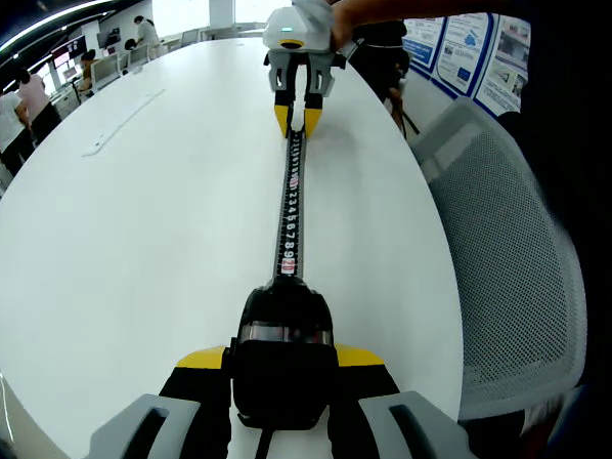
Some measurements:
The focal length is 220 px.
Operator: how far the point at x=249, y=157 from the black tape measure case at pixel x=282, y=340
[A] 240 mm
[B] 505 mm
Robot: A
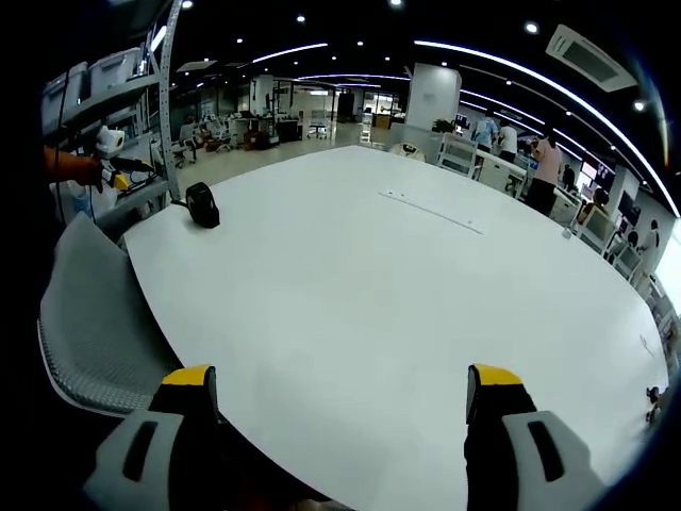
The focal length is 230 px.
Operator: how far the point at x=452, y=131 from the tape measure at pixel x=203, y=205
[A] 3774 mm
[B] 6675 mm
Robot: A
